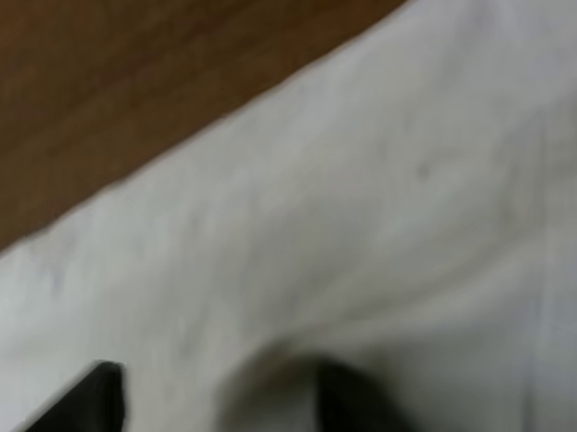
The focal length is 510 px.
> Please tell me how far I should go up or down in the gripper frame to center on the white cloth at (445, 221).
up by 1.0 inches
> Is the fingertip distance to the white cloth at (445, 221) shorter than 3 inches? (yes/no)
yes
